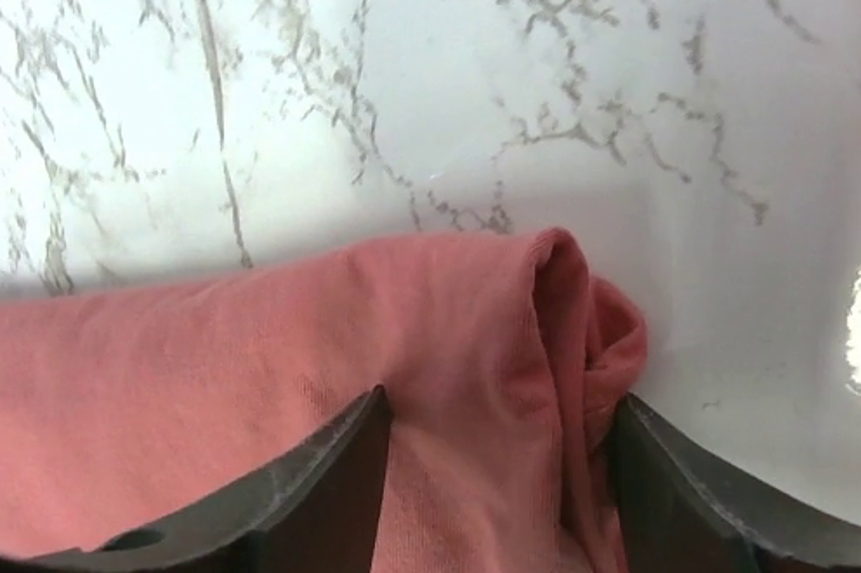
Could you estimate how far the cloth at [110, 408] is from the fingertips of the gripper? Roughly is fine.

10 cm.

